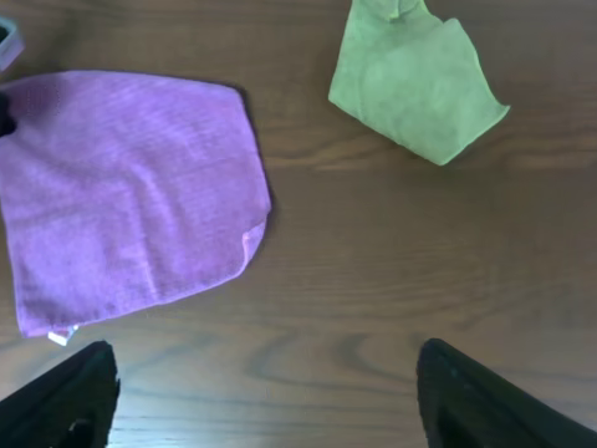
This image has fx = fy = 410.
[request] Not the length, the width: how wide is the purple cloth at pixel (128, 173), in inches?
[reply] About 11.5 in.
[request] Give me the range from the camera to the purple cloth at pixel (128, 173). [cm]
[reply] About 45.4 cm.
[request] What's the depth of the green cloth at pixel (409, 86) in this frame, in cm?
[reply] About 44.7 cm.
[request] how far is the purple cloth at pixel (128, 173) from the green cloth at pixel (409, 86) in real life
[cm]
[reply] About 32.9 cm.
